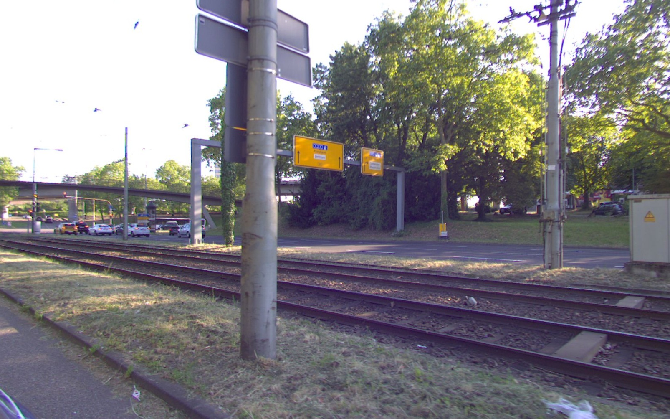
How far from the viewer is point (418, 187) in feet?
122

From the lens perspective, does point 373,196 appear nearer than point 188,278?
No

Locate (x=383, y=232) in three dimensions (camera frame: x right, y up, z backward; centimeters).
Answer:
(446, -209, -3819)

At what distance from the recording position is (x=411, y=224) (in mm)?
38143

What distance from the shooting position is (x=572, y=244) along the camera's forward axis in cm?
2470

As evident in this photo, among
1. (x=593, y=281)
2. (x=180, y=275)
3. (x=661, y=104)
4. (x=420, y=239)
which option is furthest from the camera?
(x=420, y=239)

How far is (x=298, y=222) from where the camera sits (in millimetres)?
47979

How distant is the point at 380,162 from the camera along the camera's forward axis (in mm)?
33481

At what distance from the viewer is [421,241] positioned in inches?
1248

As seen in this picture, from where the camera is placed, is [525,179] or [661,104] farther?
[525,179]

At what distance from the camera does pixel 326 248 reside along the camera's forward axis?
80.8 ft

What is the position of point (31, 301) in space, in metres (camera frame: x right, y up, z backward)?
(-5.22, -1.54, -7.40)

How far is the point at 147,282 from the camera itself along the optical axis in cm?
1071

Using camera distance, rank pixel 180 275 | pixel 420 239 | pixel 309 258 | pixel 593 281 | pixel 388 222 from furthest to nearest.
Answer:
pixel 388 222 > pixel 420 239 > pixel 309 258 > pixel 180 275 > pixel 593 281

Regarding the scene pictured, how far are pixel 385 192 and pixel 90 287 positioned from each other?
3119 cm

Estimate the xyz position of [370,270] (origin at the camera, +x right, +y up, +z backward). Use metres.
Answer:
(1.04, -1.71, -11.96)

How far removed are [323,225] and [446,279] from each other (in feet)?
113

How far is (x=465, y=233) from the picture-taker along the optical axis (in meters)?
32.6

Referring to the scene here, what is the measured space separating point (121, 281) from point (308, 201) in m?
36.2

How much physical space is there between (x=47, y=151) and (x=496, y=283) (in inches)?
2278

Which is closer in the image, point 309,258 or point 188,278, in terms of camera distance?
point 188,278

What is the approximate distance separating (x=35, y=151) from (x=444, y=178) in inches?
1882

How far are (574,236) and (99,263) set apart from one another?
26.9 metres
